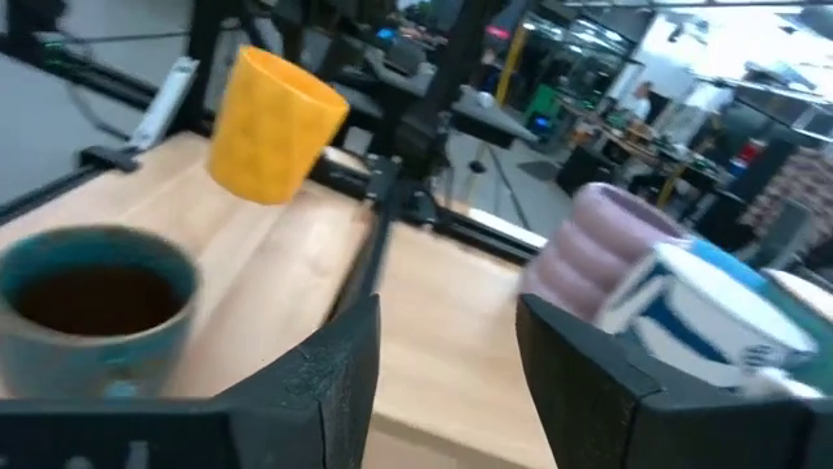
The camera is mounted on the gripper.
1. is the dark mug seen at column 99, row 282 more right than the gripper fingers
(yes/no)
No
2. What distance along the pointing axis separates the jaws from the dark mug seen at column 99, row 282, in centimeters?
15.2
